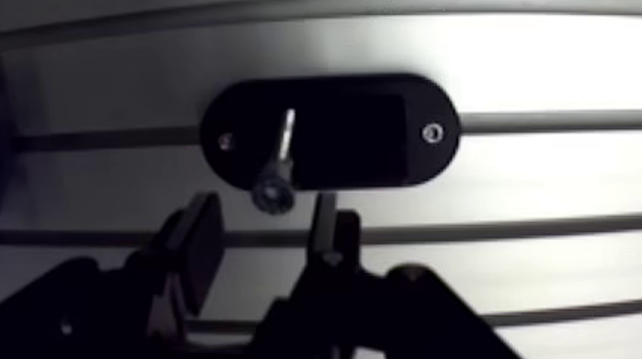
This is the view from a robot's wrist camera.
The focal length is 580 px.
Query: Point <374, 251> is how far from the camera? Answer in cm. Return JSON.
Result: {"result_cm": 25.7}
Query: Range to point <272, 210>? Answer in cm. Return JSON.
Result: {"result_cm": 19.2}
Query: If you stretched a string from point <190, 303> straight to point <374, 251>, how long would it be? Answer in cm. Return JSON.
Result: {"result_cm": 12.1}
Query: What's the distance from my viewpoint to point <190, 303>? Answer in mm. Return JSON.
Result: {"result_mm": 150}
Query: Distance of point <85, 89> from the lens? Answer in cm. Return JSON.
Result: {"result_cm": 23.9}
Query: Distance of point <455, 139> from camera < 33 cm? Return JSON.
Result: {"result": true}
